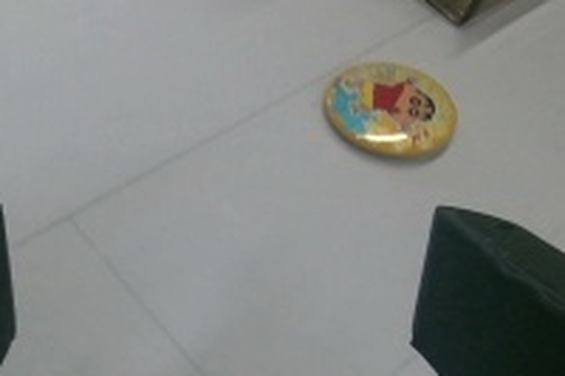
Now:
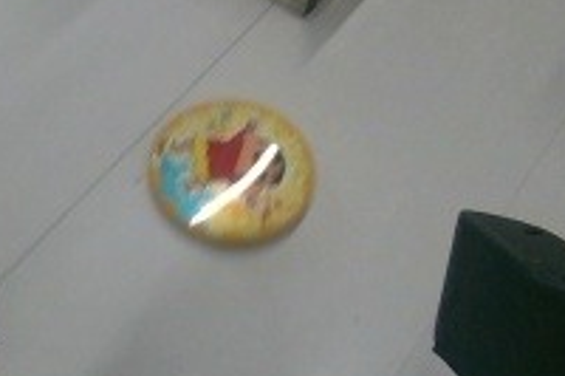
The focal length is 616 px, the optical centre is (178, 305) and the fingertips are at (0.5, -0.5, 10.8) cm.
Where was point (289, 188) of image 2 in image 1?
[436, 125]
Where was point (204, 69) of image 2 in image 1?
[375, 44]
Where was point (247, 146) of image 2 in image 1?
[406, 92]
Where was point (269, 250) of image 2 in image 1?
[413, 168]
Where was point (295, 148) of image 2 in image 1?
[443, 100]
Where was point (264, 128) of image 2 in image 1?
[420, 83]
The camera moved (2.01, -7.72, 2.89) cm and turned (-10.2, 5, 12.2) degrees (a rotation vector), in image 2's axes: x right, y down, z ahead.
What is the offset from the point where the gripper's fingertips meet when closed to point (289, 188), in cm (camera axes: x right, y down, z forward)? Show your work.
In image 1: (436, 125)
Lens distortion: small
With the camera's turn undone = (436, 125) rotated by (10.2, -5, -12.2) degrees = (335, -42)
Disparity in y = -42 - 188 = -230 px
Pixels from centre = -42 - 305 = -347 px
Depth = (focal length * move down - pixels from centre * move ahead) / disparity = (616 * (-7.72) - (-347) * 2.89) / (-230) = (-4755.52 - (-1002.83)) / (-230) = -3752.69 / (-230) = 16.3 cm
Right of the camera = (x - centre x) * depth / focal length = (289 - 178) * 16.3 / 616 = 2.9 cm
Down from the camera = (y - centre y) * depth / focal length = (188 - 305) * 16.3 / 616 = -3.1 cm
Offset = (right, down, depth) - fingertips = (2.9, -3.1, 16.3) - (0.5, -0.5, 10.8) = (2.4, -2.6, 5.5) cm
Between the fingers? no
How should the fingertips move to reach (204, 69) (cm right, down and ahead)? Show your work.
In image 1: (375, 44)
Lens distortion: small
With the camera's turn undone = (375, 44) rotated by (10.2, -5, -12.2) degrees = (259, -124)
Disparity in y = -124 - 69 = -193 px
Pixels from centre = -124 - 305 = -429 px
Depth = (focal length * move down - pixels from centre * move ahead) / disparity = (616 * (-7.72) - (-429) * 2.89) / (-193) = (-4755.52 - (-1239.81)) / (-193) = -3515.71 / (-193) = 18.2 cm
Right of the camera = (x - centre x) * depth / focal length = (204 - 178) * 18.2 / 616 = 0.8 cm
Down from the camera = (y - centre y) * depth / focal length = (69 - 305) * 18.2 / 616 = -7.0 cm
Offset = (right, down, depth) - fingertips = (0.8, -7.0, 18.2) - (0.5, -0.5, 10.8) = (0.3, -6.5, 7.4) cm
Between the fingers? no
